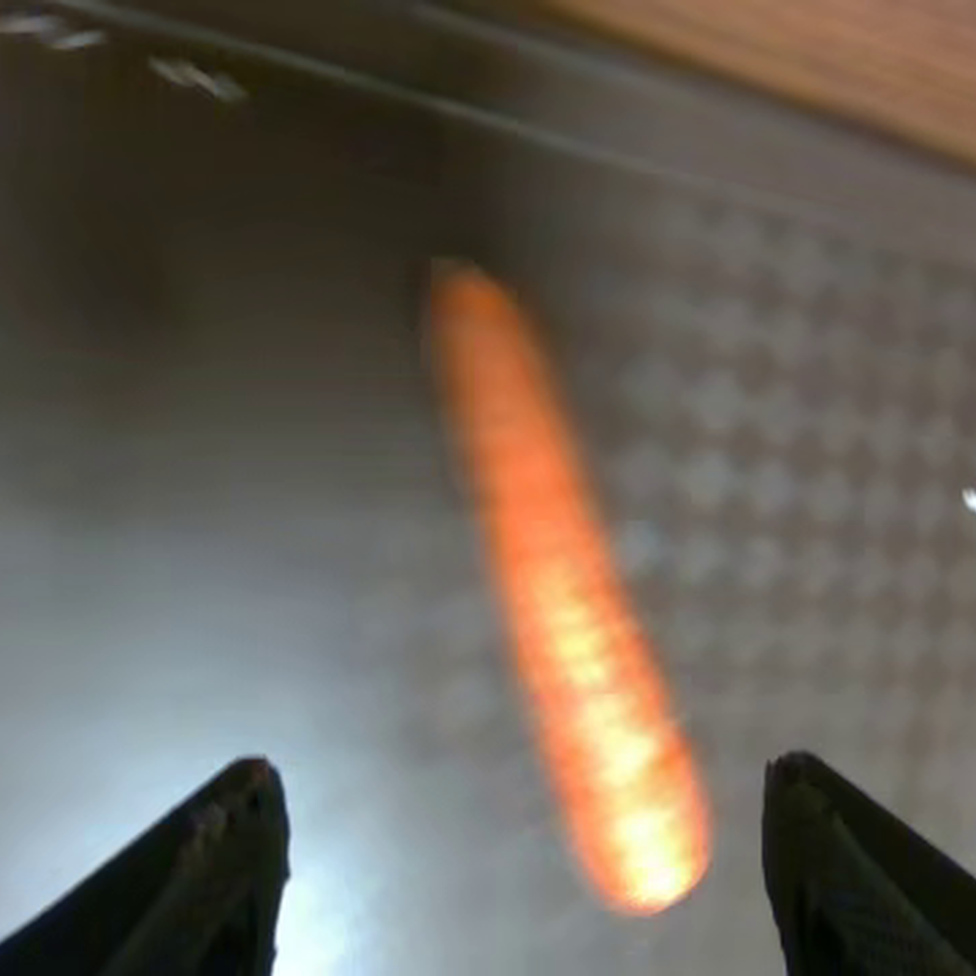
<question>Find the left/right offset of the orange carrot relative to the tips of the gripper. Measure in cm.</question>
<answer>1.9 right</answer>
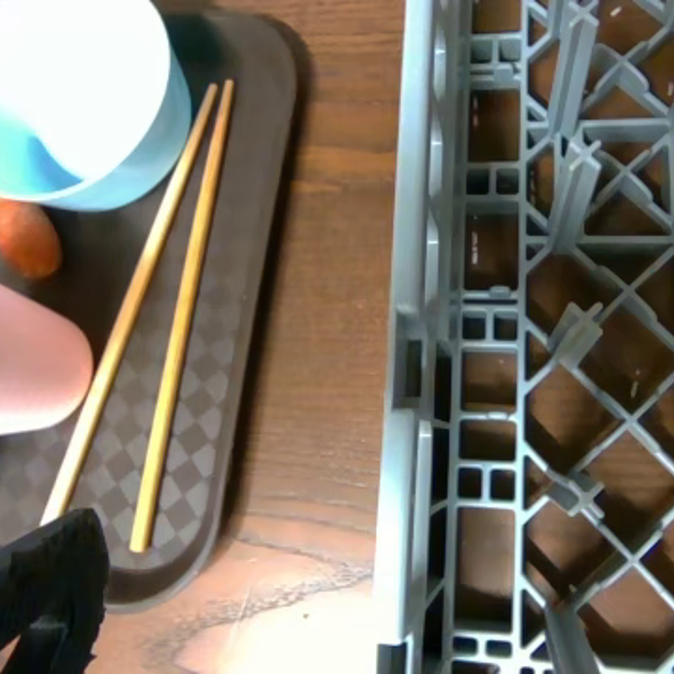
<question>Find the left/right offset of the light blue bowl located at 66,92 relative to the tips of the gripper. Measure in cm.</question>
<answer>18.4 left</answer>
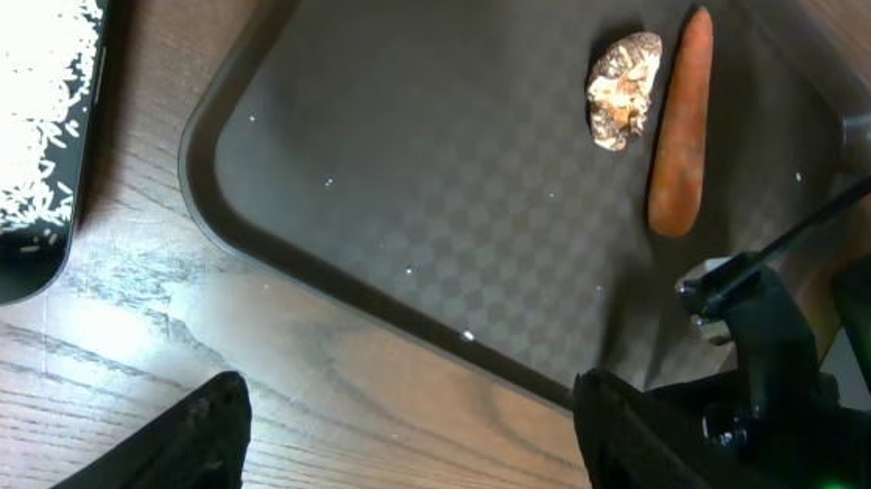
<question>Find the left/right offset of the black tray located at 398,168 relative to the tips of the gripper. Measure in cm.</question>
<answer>0.8 left</answer>
